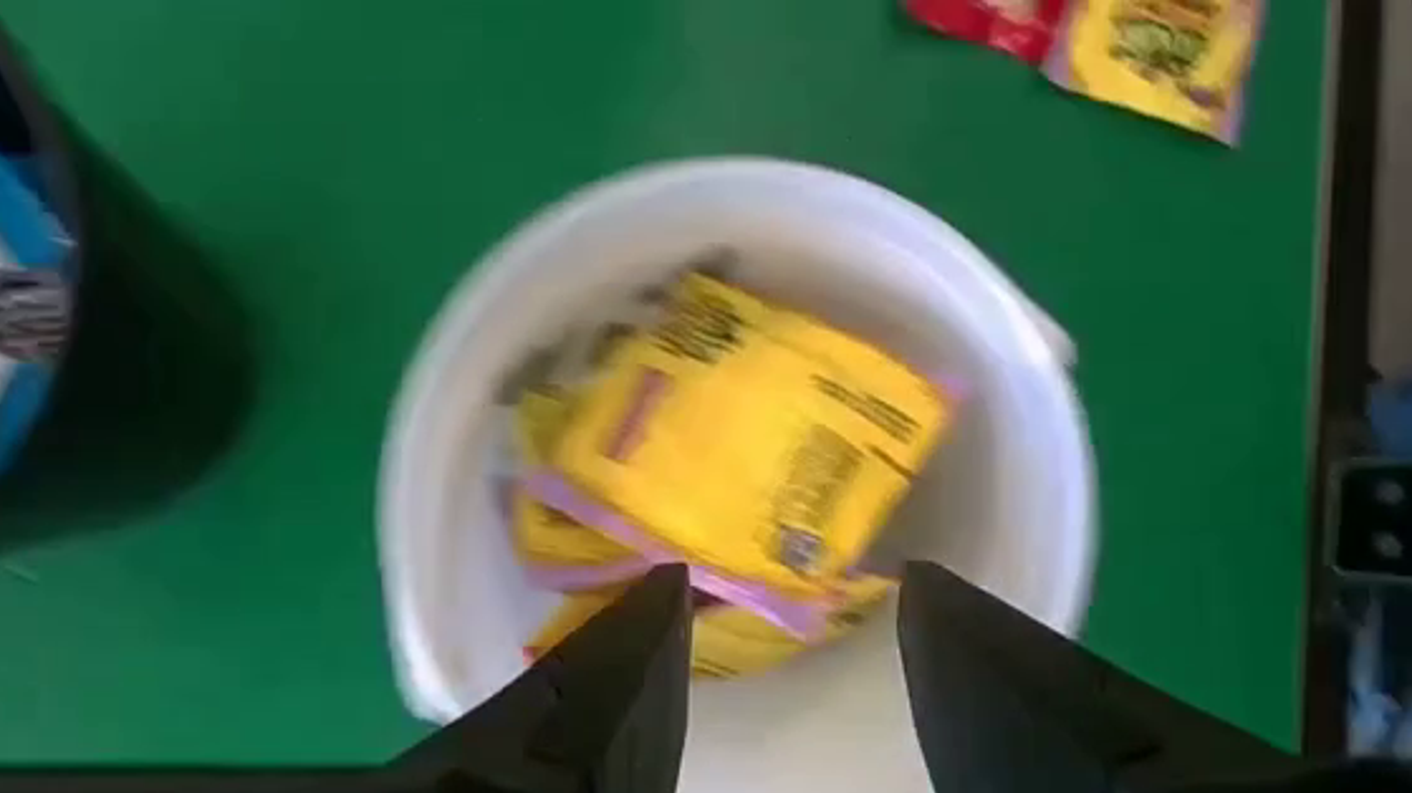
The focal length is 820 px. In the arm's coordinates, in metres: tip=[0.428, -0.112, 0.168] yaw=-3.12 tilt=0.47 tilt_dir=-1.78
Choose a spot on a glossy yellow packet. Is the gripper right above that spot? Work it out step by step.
Glossy yellow packet: pixel (738, 443)
Where the gripper would land: (735, 580)
Error right in the image ≈ 0.002 m
Error up in the image ≈ 0.033 m
Image right, in the arm's axes = (cos(yaw), sin(yaw)) = (cos(-3.12), sin(-3.12)) = (-1.000, -0.022)
Image up, in the arm's axes = (-sin(yaw), cos(yaw)) = (0.022, -1.000)
Move = error right × image right + error up × image up = 0.002 × (-1.000, -0.022) + 0.033 × (0.022, -1.000) = (-0.001, -0.033) m
Goal = tip + move = (0.428, -0.112) + (-0.001, -0.033) = (0.427, -0.145) m
Length of the move = √((-0.001)² + (-0.033)²) = 0.033 m
Lined up (within 0.02 m)? 0.033 ≥ 0.02, so no
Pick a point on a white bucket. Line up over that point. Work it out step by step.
White bucket: pixel (1029, 481)
Where the gripper would land: (735, 580)
Error right in the image ≈ 0.068 m
Error up in the image ≈ 0.023 m
Image right, in the arm's axes = (cos(yaw), sin(yaw)) = (cos(-3.12), sin(-3.12)) = (-1.000, -0.022)
Image up, in the arm's axes = (-sin(yaw), cos(yaw)) = (0.022, -1.000)
Move = error right × image right + error up × image up = 0.068 × (-1.000, -0.022) + 0.023 × (0.022, -1.000) = (-0.067, -0.024) m
Goal = tip + move = (0.428, -0.112) + (-0.067, -0.024) = (0.361, -0.136) m
Length of the move = √((-0.067)² + (-0.024)²) = 0.071 m
Lined up already (within 0.02 m)? 0.071 ≥ 0.02, so no
